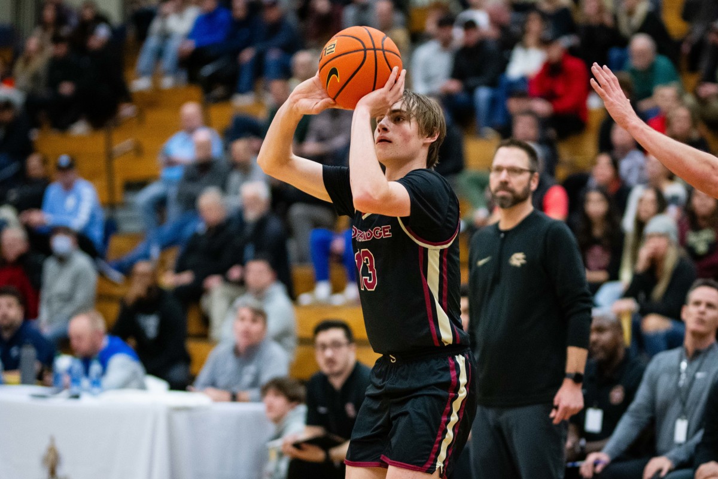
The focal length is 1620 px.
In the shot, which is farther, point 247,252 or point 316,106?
point 247,252

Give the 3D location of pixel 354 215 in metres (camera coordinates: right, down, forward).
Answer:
(-0.02, -0.10, 6.70)

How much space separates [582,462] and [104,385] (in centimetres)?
407

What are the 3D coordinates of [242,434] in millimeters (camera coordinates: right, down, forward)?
(-853, 1428, 11847)

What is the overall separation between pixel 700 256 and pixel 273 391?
4.28m

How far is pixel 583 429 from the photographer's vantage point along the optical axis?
1118 centimetres

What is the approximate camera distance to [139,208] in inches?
844

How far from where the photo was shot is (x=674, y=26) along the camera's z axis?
72.6 ft

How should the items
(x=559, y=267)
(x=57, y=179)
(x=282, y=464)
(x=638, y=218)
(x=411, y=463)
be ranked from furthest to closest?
(x=57, y=179)
(x=638, y=218)
(x=282, y=464)
(x=559, y=267)
(x=411, y=463)

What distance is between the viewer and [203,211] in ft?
58.5

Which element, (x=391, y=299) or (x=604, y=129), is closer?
(x=391, y=299)

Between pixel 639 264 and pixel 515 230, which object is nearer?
pixel 515 230

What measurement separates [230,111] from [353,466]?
18.3 meters

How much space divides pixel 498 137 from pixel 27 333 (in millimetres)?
6536

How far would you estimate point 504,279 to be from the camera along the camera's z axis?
8474mm

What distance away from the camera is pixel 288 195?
18.5 meters

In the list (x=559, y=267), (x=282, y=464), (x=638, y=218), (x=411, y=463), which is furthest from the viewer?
(x=638, y=218)

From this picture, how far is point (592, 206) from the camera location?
14878 millimetres

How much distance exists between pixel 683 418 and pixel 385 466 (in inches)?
176

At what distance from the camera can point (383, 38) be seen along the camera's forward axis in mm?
6599

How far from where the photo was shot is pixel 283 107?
661 cm

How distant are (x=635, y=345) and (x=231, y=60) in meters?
12.8

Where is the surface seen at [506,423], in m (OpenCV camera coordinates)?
(0.75, 0.94, 8.24)
